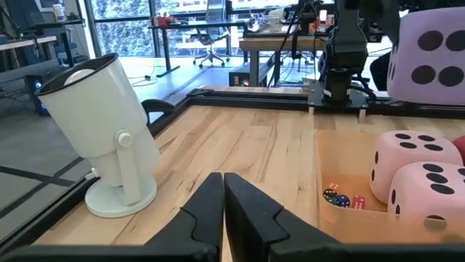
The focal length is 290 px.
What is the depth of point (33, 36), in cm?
341.9
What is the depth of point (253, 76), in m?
2.001
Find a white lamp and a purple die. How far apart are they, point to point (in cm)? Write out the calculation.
White lamp: at (89, 98), depth ≈ 32.1 cm
Purple die: at (435, 63), depth ≈ 25.8 cm
Offset in the image plane ≈ 33.7 cm
Depth offset = 32.1 − 25.8 = 6.3 cm
Straight-line distance = √(offset in the image plane² + depth offset²) = √(33.7² + 6.3²) = 34.3 cm
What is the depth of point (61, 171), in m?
2.181
